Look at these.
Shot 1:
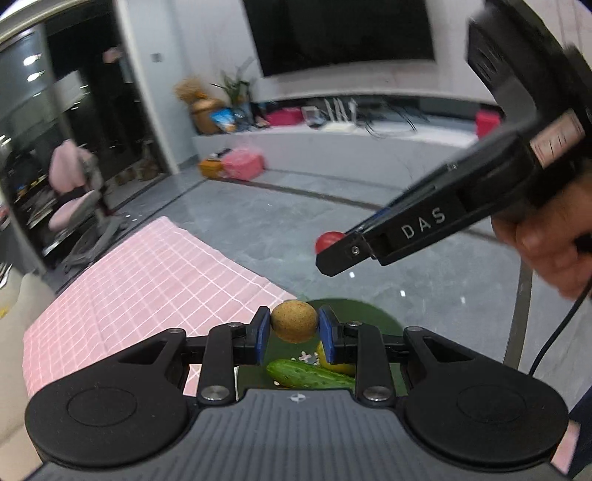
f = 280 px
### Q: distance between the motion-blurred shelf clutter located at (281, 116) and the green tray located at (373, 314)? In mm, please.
1808

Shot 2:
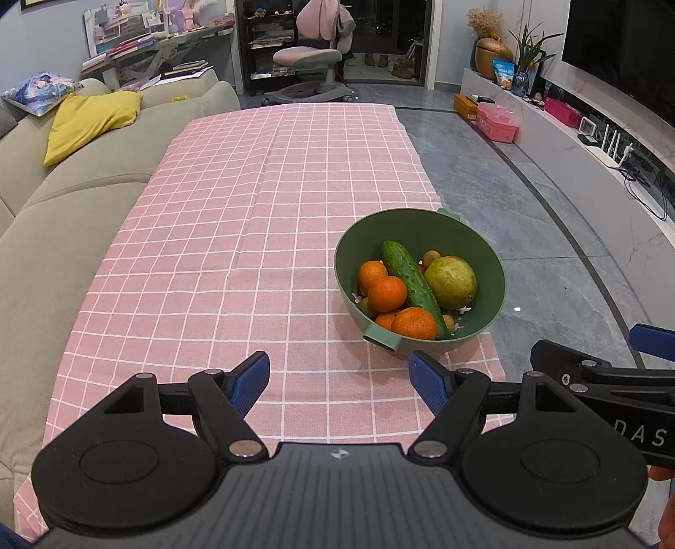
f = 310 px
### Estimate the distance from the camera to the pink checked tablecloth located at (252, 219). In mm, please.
507

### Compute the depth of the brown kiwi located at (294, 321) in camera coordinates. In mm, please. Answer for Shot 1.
133

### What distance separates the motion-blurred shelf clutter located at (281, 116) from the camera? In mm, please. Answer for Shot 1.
1795

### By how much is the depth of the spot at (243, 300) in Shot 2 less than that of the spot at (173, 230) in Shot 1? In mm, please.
340

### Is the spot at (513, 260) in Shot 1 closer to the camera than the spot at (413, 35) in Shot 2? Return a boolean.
true

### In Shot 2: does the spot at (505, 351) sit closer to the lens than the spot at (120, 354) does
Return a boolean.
false

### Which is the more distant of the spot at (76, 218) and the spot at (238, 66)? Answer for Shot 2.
spot at (238, 66)

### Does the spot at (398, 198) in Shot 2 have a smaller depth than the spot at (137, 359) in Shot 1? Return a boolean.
false

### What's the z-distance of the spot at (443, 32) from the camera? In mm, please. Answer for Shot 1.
869

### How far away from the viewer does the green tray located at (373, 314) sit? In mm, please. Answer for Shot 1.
304

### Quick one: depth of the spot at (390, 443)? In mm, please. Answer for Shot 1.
42

